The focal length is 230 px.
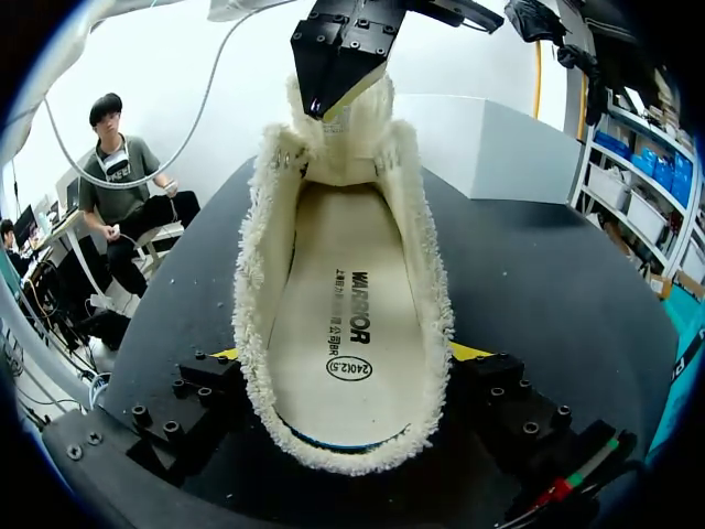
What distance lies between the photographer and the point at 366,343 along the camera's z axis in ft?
0.302

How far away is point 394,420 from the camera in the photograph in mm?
66

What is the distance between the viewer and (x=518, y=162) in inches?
9.97

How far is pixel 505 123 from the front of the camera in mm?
216

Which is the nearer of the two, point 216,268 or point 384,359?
point 384,359

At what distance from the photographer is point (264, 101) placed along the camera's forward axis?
3.600 feet

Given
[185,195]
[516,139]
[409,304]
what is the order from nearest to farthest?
1. [409,304]
2. [516,139]
3. [185,195]

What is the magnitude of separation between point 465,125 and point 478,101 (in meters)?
0.044

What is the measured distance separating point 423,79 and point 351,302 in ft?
4.993

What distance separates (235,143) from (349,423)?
162.1 cm

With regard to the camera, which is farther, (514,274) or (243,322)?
(514,274)

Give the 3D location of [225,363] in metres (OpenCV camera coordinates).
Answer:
(-0.049, 0.039, 0.073)

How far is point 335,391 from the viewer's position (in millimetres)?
75

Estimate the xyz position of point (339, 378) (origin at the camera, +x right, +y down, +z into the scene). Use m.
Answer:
(-0.005, 0.043, 0.079)

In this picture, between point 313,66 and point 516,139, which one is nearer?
point 313,66

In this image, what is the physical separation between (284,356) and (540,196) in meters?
0.441

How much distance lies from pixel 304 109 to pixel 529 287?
19.7 cm

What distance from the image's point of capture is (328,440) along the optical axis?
61 millimetres

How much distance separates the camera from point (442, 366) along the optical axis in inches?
2.83

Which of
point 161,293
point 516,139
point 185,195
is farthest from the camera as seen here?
point 185,195

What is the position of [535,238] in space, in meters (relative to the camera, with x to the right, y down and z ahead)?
(0.211, -0.027, 0.209)

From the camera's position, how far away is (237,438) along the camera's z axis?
7.4cm

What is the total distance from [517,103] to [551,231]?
1.710 m
